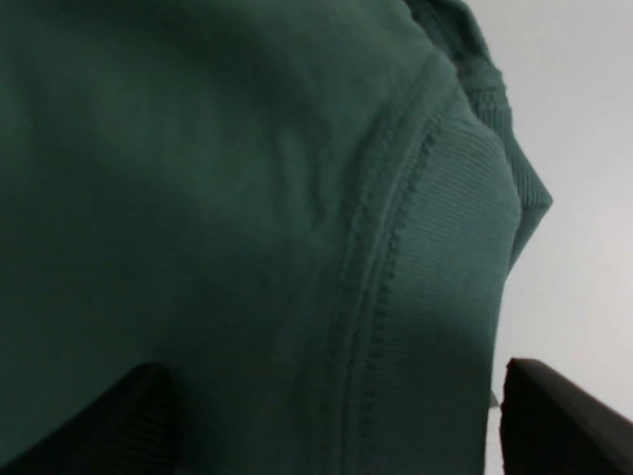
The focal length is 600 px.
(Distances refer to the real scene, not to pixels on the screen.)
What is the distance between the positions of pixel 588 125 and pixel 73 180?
109 mm

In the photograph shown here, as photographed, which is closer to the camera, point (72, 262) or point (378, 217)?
point (378, 217)

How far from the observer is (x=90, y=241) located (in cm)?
12.5

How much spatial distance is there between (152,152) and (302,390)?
0.054 meters

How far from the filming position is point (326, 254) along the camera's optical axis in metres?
0.103

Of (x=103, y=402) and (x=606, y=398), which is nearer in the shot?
(x=103, y=402)

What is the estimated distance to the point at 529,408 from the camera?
10.3cm

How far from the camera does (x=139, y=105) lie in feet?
0.390

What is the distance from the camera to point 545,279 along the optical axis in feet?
0.436

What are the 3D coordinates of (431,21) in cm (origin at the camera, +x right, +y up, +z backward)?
(2.5, 4.7, -13.0)

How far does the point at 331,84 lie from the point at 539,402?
0.213 ft

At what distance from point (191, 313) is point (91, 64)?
2.12 inches

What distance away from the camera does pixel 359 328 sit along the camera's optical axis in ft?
0.330

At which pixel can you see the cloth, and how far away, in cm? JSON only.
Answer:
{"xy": [144, 165], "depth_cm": 11.8}

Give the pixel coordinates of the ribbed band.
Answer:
(448, 217)

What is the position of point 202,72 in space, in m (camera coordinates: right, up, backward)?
(-0.022, 0.032, -0.116)

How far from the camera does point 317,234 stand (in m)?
0.105

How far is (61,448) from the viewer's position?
0.083 metres
